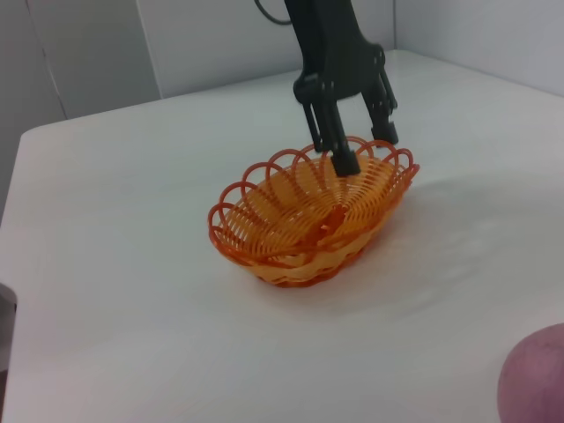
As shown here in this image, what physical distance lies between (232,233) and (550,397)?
0.228 meters

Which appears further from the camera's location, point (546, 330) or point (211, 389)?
point (211, 389)

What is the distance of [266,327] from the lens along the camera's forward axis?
31.4 cm

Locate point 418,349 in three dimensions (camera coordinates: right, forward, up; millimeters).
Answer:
(69, 282, -72)

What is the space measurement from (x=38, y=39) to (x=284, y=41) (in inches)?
18.49

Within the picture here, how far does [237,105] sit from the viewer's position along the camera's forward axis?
72.7cm

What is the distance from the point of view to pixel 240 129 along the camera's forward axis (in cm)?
63.2

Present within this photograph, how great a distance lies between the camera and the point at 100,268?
39.6 centimetres

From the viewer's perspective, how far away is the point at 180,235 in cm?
42.5

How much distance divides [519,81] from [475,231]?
0.349 metres

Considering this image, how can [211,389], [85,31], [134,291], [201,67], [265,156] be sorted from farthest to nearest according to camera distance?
[85,31] > [201,67] > [265,156] > [134,291] > [211,389]

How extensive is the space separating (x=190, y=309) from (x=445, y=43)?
59.0 cm

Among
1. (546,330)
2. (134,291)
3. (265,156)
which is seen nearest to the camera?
(546,330)

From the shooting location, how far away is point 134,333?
32.5 centimetres

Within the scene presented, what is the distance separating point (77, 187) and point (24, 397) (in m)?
0.291

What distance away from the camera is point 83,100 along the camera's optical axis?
3.397 ft

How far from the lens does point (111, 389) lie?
11.28 inches

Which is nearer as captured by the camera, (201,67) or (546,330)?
(546,330)

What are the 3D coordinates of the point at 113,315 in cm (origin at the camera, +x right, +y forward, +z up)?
(-11.2, 34.4, -6.6)

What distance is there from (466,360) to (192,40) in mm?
650

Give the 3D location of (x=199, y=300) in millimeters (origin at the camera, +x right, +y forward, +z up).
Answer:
(-57, 346, -56)

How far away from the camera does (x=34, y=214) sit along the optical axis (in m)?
0.496

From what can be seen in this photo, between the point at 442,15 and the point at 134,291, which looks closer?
the point at 134,291
